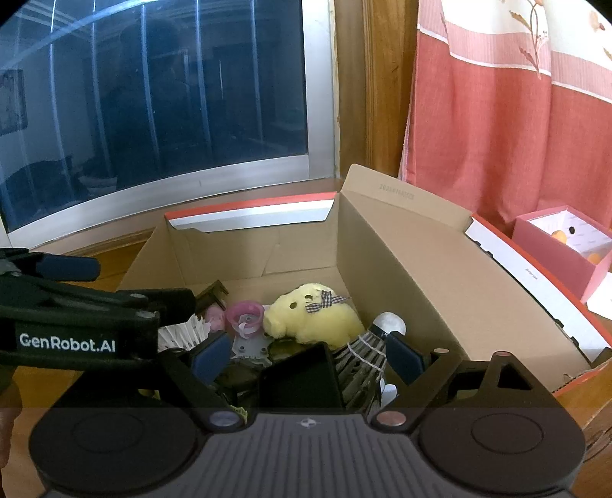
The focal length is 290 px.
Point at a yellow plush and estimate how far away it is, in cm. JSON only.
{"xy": [334, 324], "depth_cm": 27.7}
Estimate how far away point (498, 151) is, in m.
0.419
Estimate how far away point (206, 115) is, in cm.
39.7
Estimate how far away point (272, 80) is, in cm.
39.7
